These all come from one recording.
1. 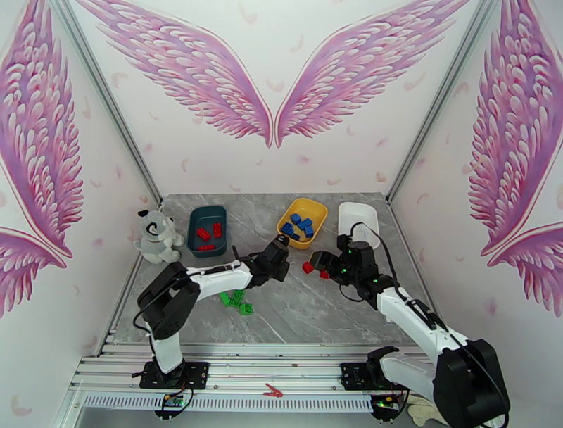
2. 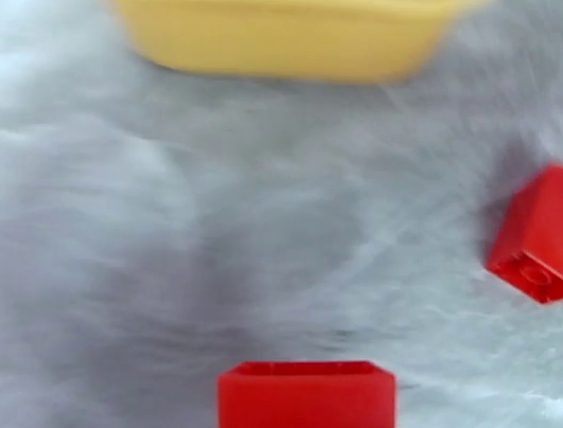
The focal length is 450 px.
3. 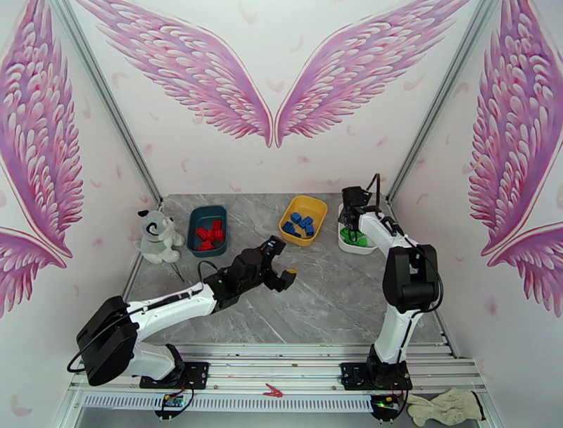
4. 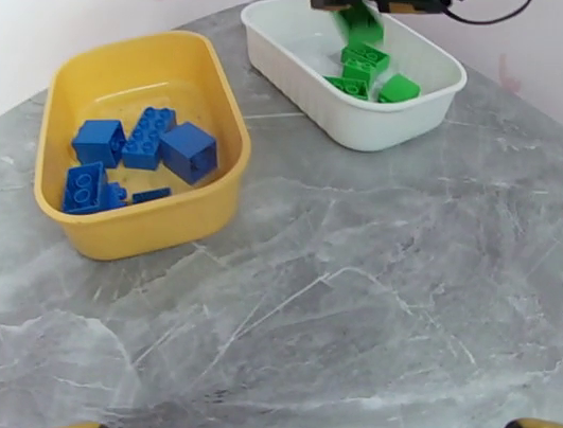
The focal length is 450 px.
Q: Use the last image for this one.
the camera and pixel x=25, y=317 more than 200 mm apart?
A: Yes.
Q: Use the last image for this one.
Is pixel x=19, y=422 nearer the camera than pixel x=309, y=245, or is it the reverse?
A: Pixel x=19, y=422.
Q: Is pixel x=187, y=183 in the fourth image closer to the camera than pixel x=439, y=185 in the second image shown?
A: No.
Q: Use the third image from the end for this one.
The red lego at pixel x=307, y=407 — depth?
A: Roughly 70 mm.
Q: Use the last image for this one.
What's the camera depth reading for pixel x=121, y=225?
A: Roughly 283 mm.
